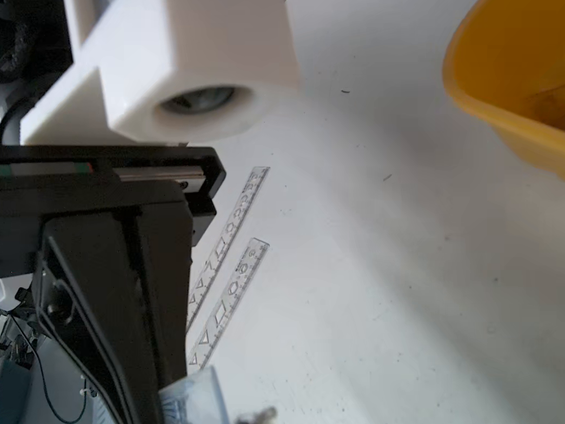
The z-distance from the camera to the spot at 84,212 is 0.096 metres.
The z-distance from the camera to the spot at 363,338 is 0.240 metres.
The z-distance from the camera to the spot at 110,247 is 0.095 metres.
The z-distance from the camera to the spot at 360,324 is 0.246 metres.
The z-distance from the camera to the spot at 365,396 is 0.219 metres.
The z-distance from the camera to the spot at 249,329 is 0.307 metres.
